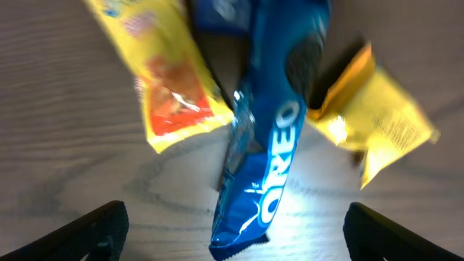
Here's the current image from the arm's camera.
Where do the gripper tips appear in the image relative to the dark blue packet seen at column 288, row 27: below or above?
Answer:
below
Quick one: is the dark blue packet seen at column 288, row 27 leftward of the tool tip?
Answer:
no
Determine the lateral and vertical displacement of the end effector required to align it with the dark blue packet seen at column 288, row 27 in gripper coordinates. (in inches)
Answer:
right 1.2, then up 2.6
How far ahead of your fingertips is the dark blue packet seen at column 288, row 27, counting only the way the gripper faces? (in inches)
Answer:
2.8
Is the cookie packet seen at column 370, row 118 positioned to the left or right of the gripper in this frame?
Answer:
right
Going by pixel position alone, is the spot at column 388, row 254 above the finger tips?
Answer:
no
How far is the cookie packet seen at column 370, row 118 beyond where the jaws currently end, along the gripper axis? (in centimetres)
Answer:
6.7
